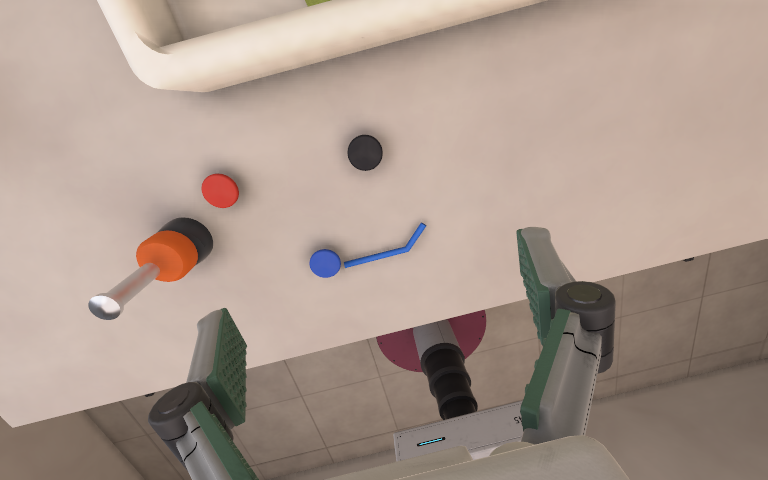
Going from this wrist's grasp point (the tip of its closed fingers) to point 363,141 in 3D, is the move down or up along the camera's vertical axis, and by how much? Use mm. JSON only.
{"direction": "up", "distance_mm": 177}

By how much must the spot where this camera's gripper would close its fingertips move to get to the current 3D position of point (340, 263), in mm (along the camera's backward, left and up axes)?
(-426, 75, -18)

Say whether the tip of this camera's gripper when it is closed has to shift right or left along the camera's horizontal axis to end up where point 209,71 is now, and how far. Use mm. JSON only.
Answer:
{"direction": "left", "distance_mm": 194}

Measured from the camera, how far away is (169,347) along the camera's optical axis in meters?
0.652

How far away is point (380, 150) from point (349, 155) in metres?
0.049

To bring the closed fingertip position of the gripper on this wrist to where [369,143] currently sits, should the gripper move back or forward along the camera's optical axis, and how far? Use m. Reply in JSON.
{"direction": "forward", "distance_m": 0.347}

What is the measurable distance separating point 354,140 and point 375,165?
50 mm

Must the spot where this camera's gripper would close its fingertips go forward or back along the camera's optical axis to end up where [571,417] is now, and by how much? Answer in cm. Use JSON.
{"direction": "back", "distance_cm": 8.2}

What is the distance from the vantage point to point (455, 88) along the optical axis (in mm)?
508

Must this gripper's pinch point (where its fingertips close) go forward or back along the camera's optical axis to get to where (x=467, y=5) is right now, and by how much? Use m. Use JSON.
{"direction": "forward", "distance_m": 0.209}

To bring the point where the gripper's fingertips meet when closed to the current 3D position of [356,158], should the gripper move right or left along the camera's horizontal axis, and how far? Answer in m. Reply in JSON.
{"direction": "left", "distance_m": 0.040}

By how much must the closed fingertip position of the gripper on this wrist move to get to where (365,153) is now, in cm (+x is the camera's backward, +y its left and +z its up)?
(-35.3, 2.5, 16.0)

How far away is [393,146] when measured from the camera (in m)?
0.535

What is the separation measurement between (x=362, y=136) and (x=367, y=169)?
5.1cm

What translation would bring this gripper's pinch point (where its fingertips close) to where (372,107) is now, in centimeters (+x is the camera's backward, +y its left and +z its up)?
(-35.3, 1.4, 23.2)

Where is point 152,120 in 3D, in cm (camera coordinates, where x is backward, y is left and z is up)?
(-49.1, 35.2, 18.2)

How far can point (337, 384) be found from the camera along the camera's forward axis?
178.3 cm

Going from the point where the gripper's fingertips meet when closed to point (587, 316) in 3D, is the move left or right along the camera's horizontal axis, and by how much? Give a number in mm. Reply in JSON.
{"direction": "right", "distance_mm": 63}

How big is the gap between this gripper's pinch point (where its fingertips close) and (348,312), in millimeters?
517

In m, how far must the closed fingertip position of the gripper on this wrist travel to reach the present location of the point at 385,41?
0.418
